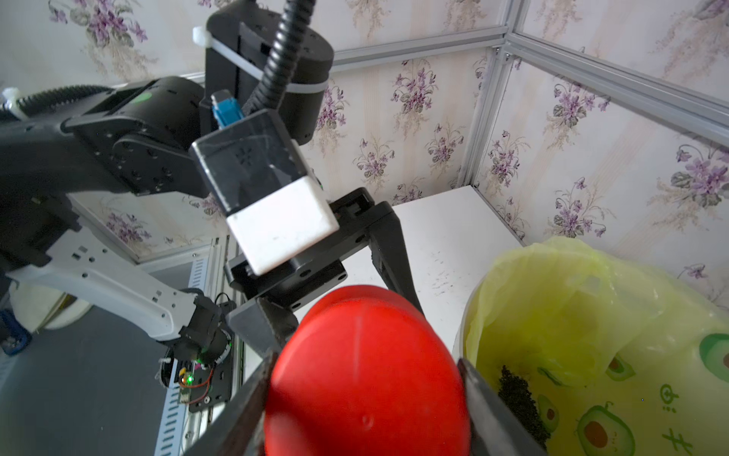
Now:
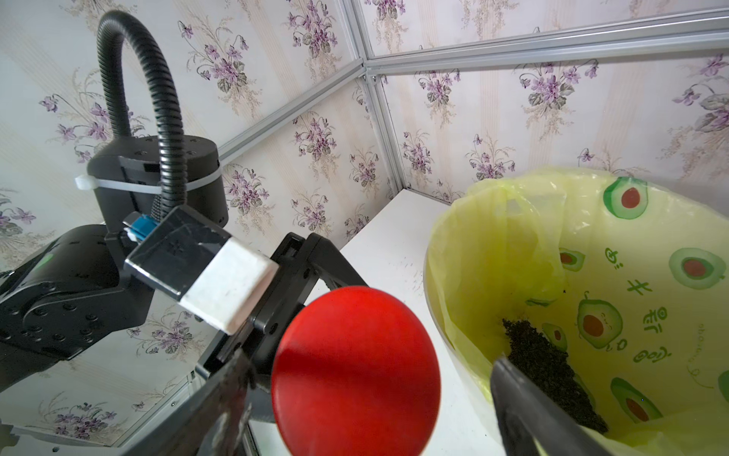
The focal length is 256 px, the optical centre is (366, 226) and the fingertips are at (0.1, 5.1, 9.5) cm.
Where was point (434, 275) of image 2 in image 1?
[479, 307]
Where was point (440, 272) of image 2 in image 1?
[486, 306]
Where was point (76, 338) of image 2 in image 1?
[149, 181]
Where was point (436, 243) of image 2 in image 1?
[495, 277]
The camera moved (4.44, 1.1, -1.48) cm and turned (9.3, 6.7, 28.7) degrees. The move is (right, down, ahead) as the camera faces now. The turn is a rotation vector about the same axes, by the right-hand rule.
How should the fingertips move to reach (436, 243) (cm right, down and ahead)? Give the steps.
Same point in image 1: (495, 277)
Lens distortion: small
Corrected for the turn = (495, 277) rotated by (-9.3, -6.7, -28.7) degrees = (481, 256)
Disparity in x = 481 − 436 = 45 px
Pixels from centre = 481 − 366 = 115 px
Depth = (focal length × move right − pixels from centre × move ahead) ÷ disparity = (256 × 4.44 − 115 × (-1.48)) ÷ 45 = (1136.64 − (-170.2)) ÷ 45 = 1306.84 ÷ 45 = 29.0 cm
Right of the camera = (x − centre x) × depth ÷ focal length = (436 − 366) × 29.0 ÷ 256 = 7.9 cm
Down from the camera = (y − centre y) × depth ÷ focal length = (243 − 226) × 29.0 ÷ 256 = 1.9 cm
From the fingertips = (right, down, depth) − fingertips = (7.9, 1.9, 29.0) − (0.1, 5.1, 9.5) = (7.8, -3.2, 19.5) cm
Between the fingers? no
